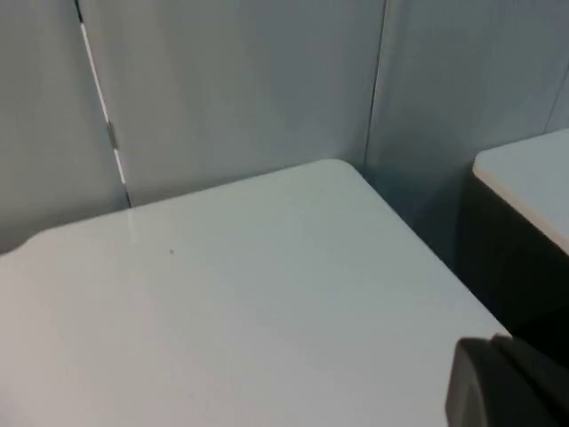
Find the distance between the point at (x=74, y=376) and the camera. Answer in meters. 0.596m
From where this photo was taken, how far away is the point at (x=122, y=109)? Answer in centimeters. 72.7cm
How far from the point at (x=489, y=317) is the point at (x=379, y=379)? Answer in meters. 0.166m
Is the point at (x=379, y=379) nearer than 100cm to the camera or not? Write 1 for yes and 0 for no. 1
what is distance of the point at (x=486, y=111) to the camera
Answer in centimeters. 95.4cm
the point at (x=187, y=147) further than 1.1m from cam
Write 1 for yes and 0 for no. 0
